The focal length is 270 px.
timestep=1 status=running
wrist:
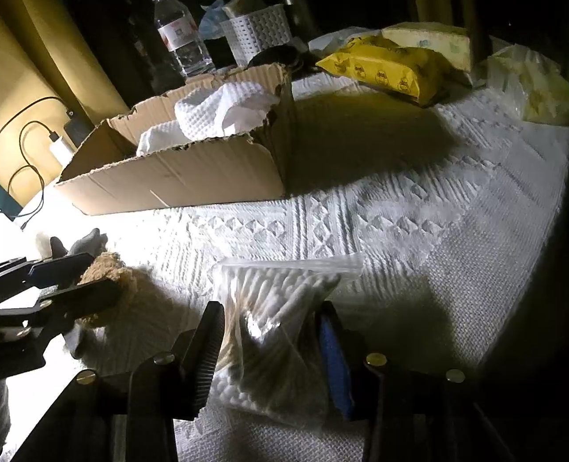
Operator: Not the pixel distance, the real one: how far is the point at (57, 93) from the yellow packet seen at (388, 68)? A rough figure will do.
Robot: 51 cm
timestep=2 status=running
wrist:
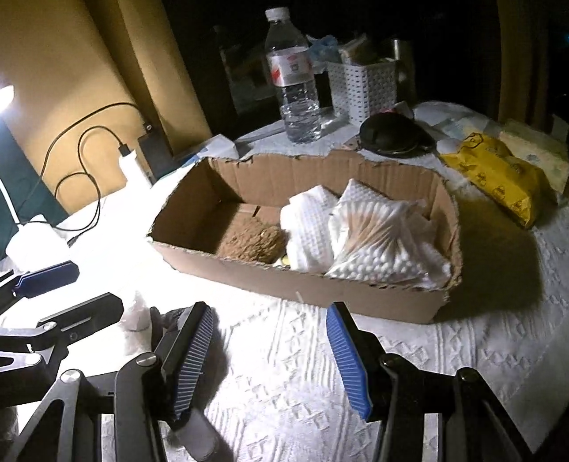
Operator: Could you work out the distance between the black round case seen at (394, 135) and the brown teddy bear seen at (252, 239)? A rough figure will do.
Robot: 25 cm
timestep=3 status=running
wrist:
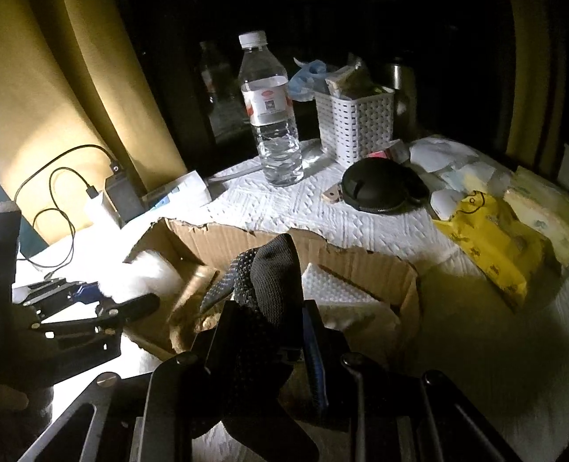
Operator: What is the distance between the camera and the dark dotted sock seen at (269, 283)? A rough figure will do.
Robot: 12 cm
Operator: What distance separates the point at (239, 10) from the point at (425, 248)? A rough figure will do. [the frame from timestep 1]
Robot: 46 cm
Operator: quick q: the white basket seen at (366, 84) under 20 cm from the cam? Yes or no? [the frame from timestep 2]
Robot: no
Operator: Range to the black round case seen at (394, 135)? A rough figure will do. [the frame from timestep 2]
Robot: 33 cm
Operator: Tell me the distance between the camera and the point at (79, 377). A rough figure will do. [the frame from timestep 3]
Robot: 20 cm
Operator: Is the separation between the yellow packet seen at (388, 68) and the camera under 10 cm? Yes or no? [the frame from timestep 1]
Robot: no
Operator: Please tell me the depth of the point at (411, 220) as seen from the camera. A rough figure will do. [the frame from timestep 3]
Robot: 31 cm
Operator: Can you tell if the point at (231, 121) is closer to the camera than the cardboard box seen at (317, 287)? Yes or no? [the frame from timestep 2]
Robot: no
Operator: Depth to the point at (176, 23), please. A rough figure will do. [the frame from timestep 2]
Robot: 31 cm
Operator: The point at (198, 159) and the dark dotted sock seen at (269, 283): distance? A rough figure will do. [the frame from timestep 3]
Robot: 39 cm
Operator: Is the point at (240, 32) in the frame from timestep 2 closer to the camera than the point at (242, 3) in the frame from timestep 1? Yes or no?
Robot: no
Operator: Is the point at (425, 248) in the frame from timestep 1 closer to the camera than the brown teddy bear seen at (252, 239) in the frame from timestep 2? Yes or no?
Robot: yes
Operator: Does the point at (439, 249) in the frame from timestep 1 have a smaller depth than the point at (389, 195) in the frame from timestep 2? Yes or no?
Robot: yes
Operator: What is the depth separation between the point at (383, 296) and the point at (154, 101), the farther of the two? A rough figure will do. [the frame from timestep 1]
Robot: 13 cm
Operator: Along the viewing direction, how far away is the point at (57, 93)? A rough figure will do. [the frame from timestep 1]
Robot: 30 cm
